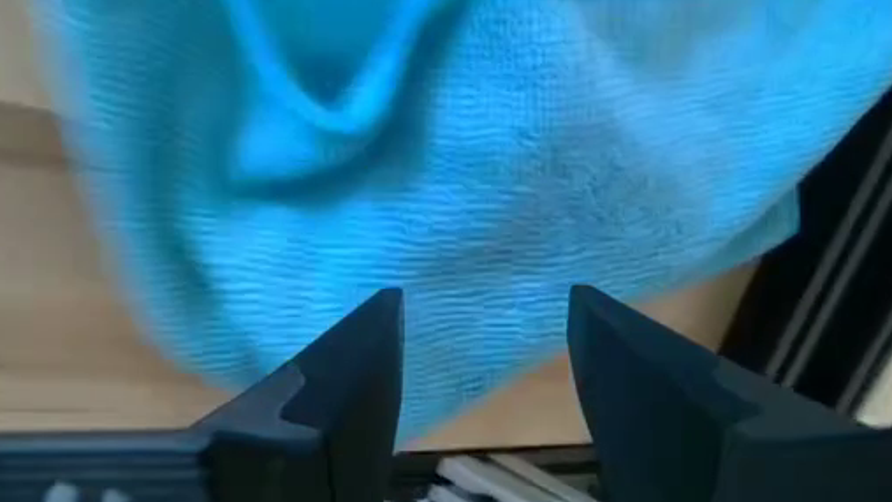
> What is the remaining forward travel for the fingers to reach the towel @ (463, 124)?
0.043 m
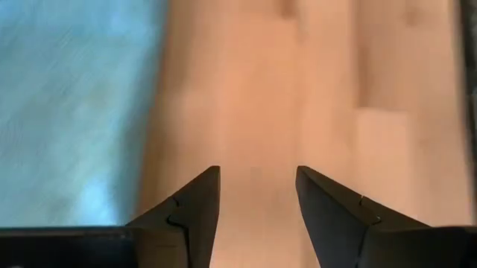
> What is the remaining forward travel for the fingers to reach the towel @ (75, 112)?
0.022 m
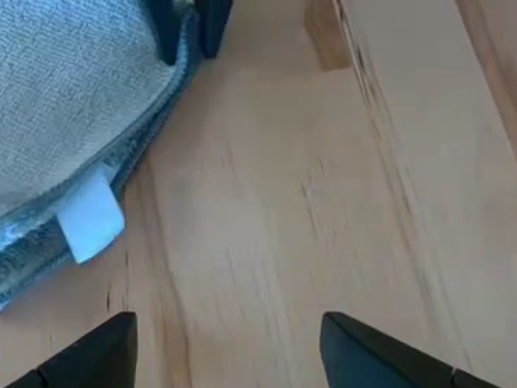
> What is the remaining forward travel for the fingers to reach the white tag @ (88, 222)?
0.046 m
